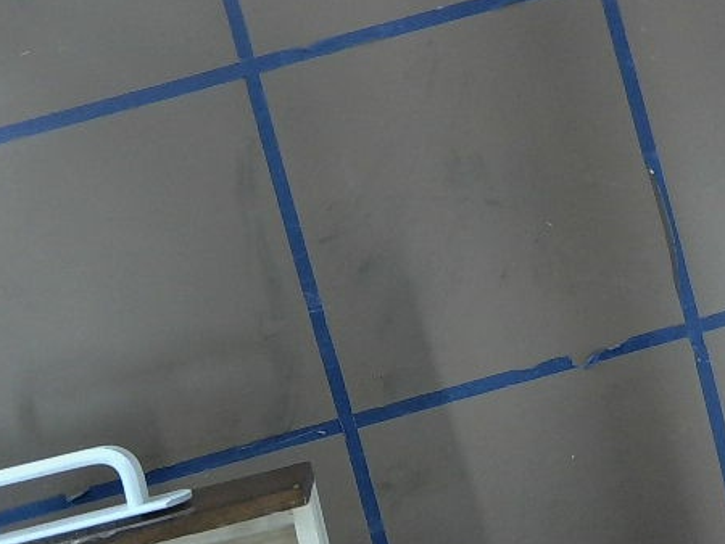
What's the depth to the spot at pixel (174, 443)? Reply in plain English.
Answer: From the viewpoint of this photo, the spot at pixel (174, 443) is 19.1 inches away.
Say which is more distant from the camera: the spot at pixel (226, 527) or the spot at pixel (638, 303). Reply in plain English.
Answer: Given the spot at pixel (226, 527) and the spot at pixel (638, 303), the farther one from the lens is the spot at pixel (638, 303).
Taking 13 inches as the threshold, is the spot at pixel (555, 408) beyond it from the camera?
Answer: Yes.
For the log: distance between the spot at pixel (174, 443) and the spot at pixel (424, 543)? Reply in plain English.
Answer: A straight line from the spot at pixel (174, 443) to the spot at pixel (424, 543) would be 7.0 inches long.
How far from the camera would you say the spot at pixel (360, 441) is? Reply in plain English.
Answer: Seen from the camera, the spot at pixel (360, 441) lies at a depth of 19.3 inches.
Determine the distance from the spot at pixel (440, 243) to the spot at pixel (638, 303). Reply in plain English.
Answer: A string stretched from the spot at pixel (440, 243) to the spot at pixel (638, 303) would measure 5.5 inches.
